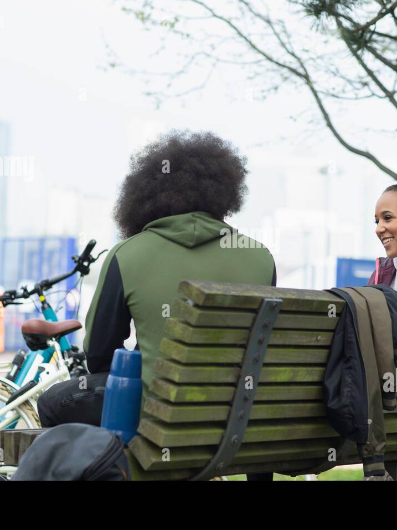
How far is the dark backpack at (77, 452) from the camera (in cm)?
238.1
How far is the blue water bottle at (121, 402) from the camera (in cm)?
260.2
